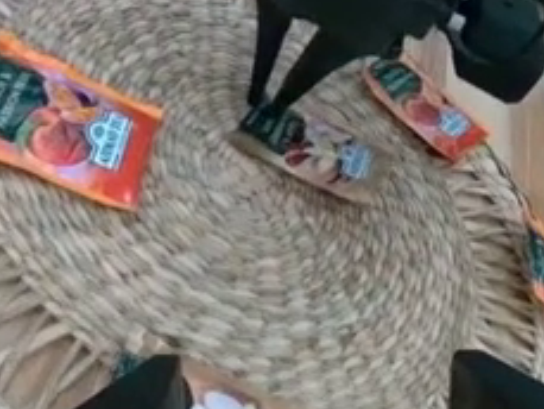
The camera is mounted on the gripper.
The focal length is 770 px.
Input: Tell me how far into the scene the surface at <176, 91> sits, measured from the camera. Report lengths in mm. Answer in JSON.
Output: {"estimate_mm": 367}
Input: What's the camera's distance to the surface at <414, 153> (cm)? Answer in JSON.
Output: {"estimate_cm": 43.5}
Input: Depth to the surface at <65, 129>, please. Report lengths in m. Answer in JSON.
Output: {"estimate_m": 0.311}
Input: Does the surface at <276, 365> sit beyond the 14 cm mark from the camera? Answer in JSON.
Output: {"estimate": true}
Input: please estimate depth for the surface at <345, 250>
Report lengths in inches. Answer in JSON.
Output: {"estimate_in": 14.1}
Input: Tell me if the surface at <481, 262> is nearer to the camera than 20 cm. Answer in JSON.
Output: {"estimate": false}
